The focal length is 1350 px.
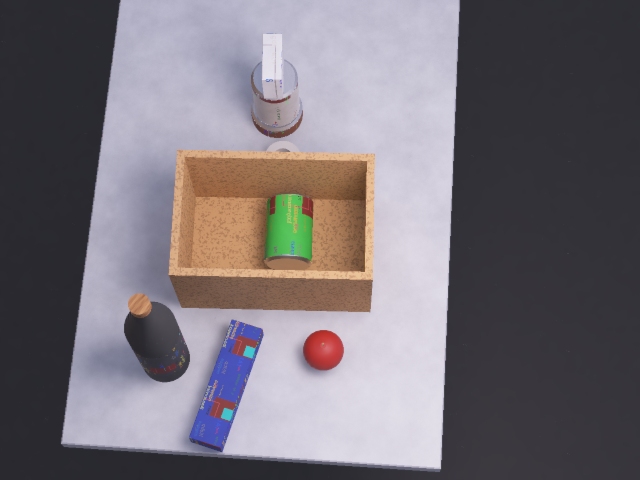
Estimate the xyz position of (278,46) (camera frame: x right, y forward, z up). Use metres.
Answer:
(-0.063, 2.061, 0.295)

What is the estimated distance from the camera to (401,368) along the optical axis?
211.1 cm

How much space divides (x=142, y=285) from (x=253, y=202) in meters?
0.22

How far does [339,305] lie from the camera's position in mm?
2111

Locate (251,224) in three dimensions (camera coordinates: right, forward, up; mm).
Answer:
(-111, 2191, 25)

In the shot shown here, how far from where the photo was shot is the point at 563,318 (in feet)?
9.63

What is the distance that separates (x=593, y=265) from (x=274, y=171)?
1.12 m

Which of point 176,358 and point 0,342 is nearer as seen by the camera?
point 176,358

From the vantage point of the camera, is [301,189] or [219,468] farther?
[219,468]

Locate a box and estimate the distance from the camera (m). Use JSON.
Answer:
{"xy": [272, 66], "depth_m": 2.050}

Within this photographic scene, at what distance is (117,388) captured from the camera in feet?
6.91

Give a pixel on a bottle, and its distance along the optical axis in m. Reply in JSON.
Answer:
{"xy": [156, 339], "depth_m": 1.917}

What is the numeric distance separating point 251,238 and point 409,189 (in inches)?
10.63

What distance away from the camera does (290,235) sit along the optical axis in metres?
2.10

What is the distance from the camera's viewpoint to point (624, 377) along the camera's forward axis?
2889 mm

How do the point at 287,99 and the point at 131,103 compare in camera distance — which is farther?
the point at 131,103

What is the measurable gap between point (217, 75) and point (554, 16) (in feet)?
3.86

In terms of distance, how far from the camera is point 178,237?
2008 mm

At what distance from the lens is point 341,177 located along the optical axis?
2.11 metres
